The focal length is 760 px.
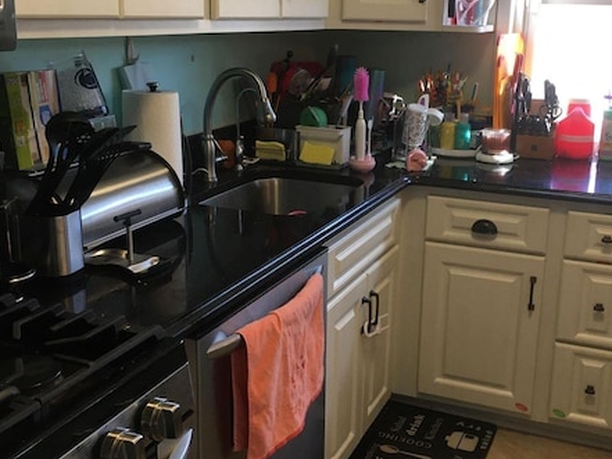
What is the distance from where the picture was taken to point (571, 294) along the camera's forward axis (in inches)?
93.4

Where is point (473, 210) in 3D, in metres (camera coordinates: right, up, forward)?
(0.55, 0.06, 2.43)

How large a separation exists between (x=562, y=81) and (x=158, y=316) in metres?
2.17

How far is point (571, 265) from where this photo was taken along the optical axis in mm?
2350

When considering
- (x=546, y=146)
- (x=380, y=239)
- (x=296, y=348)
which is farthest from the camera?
(x=546, y=146)

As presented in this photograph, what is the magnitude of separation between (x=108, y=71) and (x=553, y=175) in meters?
1.46

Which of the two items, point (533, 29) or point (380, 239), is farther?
point (533, 29)

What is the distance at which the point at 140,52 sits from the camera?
2.21 m

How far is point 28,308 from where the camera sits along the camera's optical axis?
1268 mm

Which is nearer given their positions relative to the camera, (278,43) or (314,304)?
(314,304)

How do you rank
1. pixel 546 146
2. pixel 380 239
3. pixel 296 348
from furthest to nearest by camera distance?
pixel 546 146
pixel 380 239
pixel 296 348

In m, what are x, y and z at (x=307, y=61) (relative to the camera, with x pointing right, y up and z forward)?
(0.01, 0.67, 3.02)

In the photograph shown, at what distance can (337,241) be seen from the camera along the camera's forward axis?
1962 millimetres

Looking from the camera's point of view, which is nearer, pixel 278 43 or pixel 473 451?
pixel 473 451

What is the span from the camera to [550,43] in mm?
2923

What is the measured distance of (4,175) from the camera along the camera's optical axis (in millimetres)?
1501

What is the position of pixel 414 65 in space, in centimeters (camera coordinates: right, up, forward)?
(45, 68, 312)

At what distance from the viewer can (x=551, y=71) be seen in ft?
9.64

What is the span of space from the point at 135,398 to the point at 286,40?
208 cm

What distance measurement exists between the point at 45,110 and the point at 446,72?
1.73m

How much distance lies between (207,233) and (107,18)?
53 cm

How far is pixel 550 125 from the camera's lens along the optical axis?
2.75m

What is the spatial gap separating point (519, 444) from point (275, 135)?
1342mm
